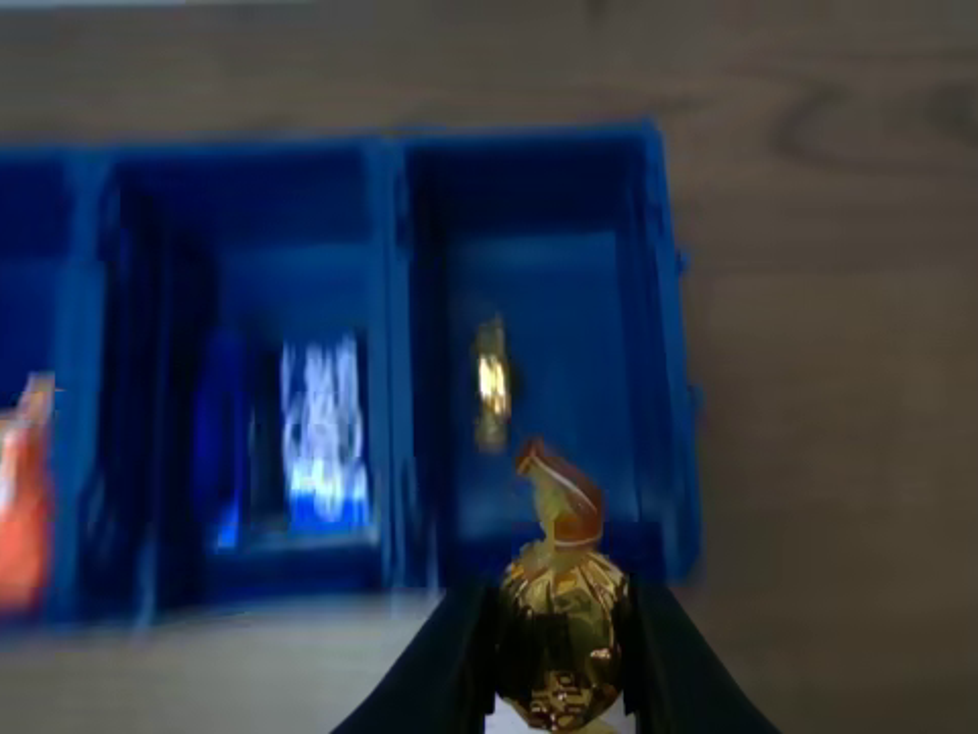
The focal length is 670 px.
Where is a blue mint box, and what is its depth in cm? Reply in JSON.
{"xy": [125, 255], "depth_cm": 23.3}
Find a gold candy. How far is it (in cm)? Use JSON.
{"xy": [565, 584], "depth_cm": 8.7}
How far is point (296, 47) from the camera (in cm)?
33.1
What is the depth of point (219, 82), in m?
0.32
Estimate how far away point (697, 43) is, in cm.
34.5
